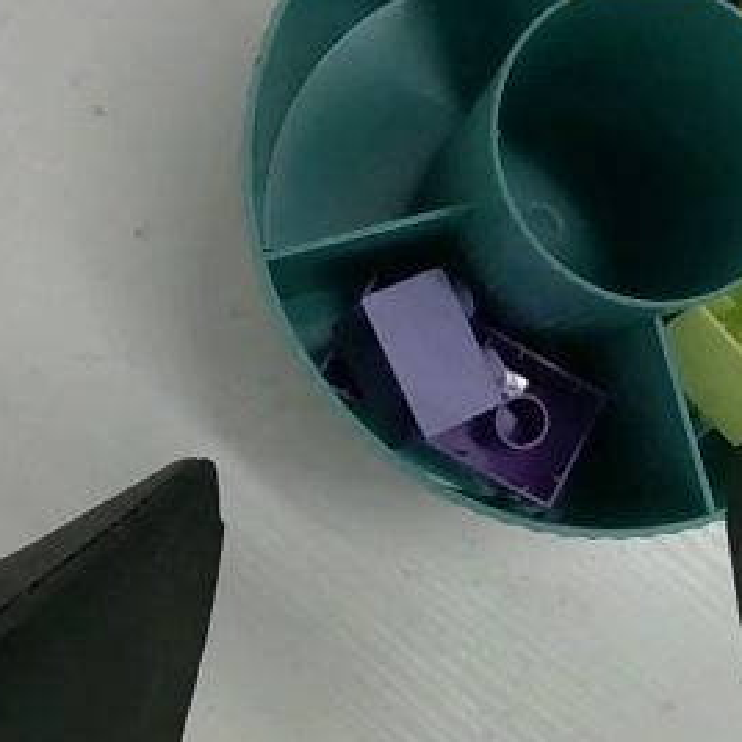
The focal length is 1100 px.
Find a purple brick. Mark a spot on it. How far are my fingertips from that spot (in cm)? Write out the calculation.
Where the fingertips would meet: pixel (473, 479), depth ~ 14.9 cm
Purple brick: pixel (527, 438), depth ~ 26.1 cm
Ahead = object depth - fingertip depth = 26.1 - 14.9 = 11.2 cm
Right of the fingertips ~ 0.9 cm
Down from the fingertips ~ 0.5 cm
Distance = sqrt(ahead**2 + right**2 + down**2) = sqrt(11.2**2 + 0.9**2 + 0.5**2) = 11.2 cm
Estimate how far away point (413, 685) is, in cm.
29.9
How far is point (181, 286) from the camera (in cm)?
29.5
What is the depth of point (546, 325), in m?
0.239
